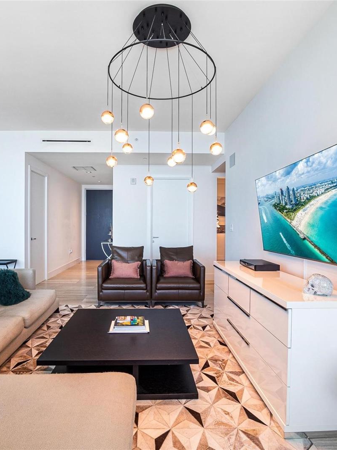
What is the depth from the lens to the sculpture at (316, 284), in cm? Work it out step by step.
Opposite edges: (303, 286), (333, 286)
True size across the view: about 19.1 cm
Size in pixels = 333 - 303 = 30 px
Focal length: about 260 px
Distance = focal length * true size / size in pixels = 260 * 19.1 / 30 = 165.5 cm
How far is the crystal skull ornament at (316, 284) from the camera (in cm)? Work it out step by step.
Opposite edges: (303, 286), (333, 286)
True size across the view: about 19.2 cm
Size in pixels = 333 - 303 = 30 px
Distance = focal length * true size / size in pixels = 260 * 19.2 / 30 = 166.4 cm
